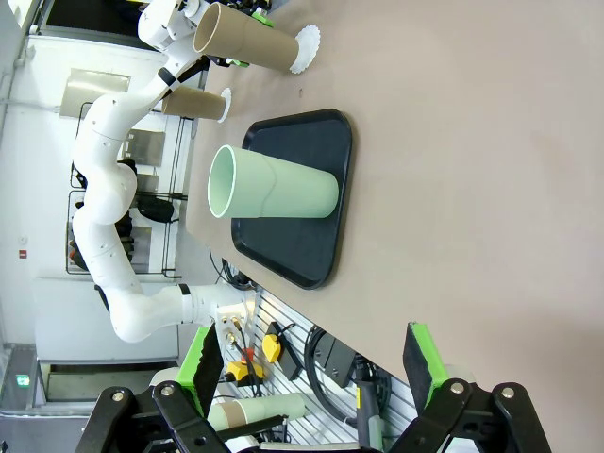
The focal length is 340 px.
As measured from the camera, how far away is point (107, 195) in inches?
25.13

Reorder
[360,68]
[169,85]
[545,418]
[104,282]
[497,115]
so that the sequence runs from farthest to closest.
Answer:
[104,282]
[169,85]
[360,68]
[497,115]
[545,418]

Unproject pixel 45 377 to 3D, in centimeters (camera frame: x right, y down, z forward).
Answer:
(-402.3, 221.4, 394.0)

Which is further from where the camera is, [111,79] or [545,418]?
[111,79]

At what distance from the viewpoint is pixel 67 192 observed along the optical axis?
3.42 m

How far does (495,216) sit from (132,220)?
14.024 ft

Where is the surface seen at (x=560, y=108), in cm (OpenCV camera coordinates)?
(22.5, -11.2, 22.3)

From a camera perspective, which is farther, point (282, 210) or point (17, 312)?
point (17, 312)

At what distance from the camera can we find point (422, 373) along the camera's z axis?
0.353 feet

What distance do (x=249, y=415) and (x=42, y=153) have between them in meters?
4.09

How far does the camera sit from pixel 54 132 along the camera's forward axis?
315.4cm

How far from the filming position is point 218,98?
2.730 feet

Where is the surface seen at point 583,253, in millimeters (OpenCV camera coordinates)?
(228, 14, 211)

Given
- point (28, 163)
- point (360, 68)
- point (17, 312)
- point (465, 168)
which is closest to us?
point (465, 168)

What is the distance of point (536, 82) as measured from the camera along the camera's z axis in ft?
0.79

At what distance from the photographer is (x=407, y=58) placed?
0.37 metres

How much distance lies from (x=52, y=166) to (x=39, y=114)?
2.185 ft

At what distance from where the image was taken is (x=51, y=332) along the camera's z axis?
361.4 cm

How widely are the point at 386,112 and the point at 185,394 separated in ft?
1.28

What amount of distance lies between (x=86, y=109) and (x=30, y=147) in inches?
32.95

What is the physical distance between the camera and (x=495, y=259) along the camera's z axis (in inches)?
11.08

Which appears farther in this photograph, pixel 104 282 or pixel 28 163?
pixel 28 163

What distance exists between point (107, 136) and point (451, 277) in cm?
66.2
